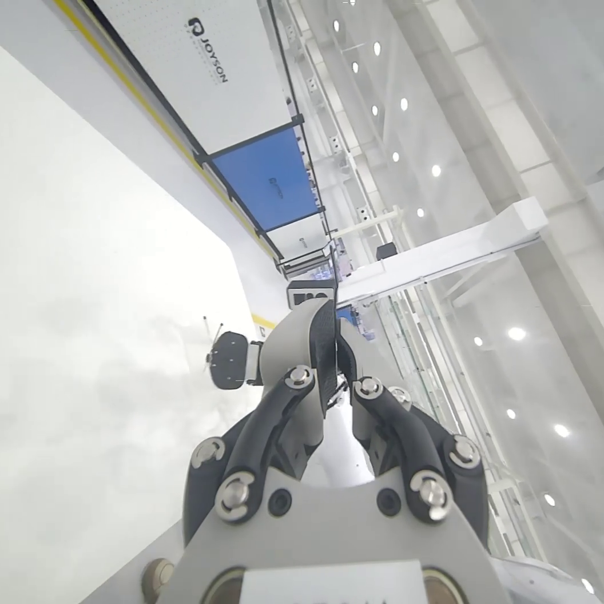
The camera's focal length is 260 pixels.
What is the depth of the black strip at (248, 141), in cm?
226.9
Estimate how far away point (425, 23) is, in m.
3.04
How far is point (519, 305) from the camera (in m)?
3.23
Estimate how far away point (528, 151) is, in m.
2.41
